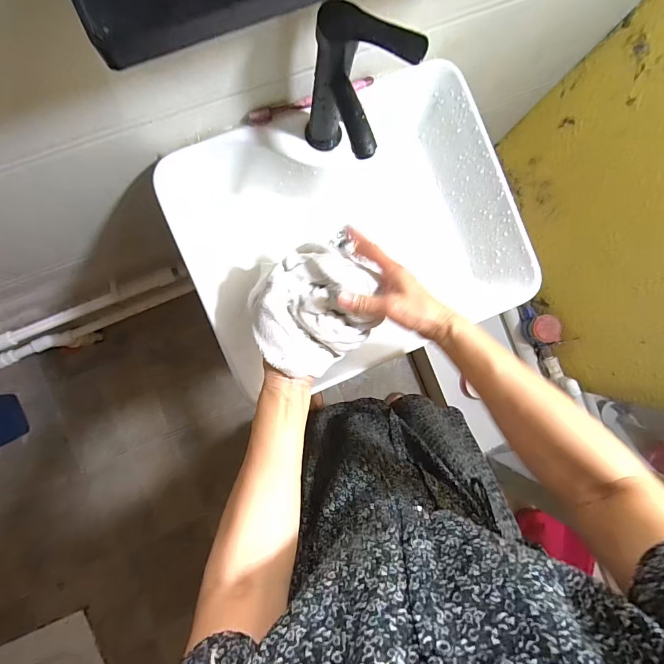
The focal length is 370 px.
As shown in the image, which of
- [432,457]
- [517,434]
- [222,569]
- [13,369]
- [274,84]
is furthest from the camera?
[13,369]

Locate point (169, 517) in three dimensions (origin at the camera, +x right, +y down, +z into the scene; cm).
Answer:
(-57.0, 65.2, 130.7)

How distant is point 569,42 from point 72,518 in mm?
1884

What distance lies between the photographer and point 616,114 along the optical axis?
752 mm

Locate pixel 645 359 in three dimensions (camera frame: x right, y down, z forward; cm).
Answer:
(76.8, 6.7, 90.9)

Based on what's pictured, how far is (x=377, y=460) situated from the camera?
0.577 meters

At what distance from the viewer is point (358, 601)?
0.249 meters

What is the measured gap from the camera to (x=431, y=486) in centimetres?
50.2

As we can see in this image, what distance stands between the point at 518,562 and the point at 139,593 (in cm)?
142.2

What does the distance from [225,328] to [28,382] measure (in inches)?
44.15

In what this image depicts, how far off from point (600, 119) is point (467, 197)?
459 mm

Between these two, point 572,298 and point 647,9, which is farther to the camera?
point 572,298

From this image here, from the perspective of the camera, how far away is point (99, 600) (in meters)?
1.216

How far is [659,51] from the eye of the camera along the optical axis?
0.646 metres

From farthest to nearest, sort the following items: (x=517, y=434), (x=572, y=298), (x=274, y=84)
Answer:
1. (x=572, y=298)
2. (x=274, y=84)
3. (x=517, y=434)

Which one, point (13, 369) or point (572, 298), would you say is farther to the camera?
point (13, 369)

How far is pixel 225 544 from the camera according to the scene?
0.350 meters

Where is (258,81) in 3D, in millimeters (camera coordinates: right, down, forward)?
(-89, -303, 450)

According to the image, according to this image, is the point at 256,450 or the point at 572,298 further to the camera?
the point at 572,298

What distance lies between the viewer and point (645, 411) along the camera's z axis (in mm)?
1109

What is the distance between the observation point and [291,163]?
1.742 ft

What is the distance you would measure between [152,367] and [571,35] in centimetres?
143.4

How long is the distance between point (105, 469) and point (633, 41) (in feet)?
5.778
